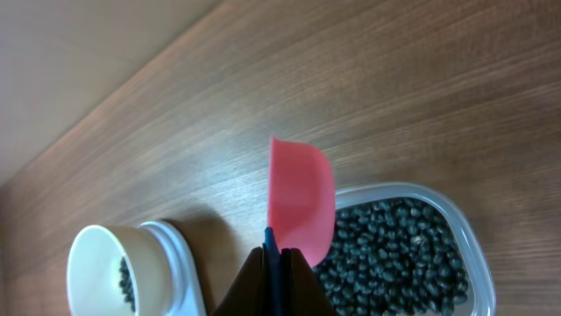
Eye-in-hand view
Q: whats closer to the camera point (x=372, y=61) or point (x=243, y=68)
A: Of point (x=372, y=61) and point (x=243, y=68), the shallower in depth is point (x=372, y=61).
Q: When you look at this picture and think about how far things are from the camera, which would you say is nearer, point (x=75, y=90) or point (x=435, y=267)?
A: Between point (x=75, y=90) and point (x=435, y=267), the one closer to the camera is point (x=435, y=267).
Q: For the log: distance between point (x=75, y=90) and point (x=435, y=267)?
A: Point (x=75, y=90) and point (x=435, y=267) are 586 millimetres apart.
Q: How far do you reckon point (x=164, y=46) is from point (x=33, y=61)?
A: The direct distance between point (x=164, y=46) and point (x=33, y=61) works out to 180 millimetres.
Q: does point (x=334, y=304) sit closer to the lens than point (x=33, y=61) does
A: Yes
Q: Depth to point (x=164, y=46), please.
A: Point (x=164, y=46) lies at roughly 444 millimetres from the camera.
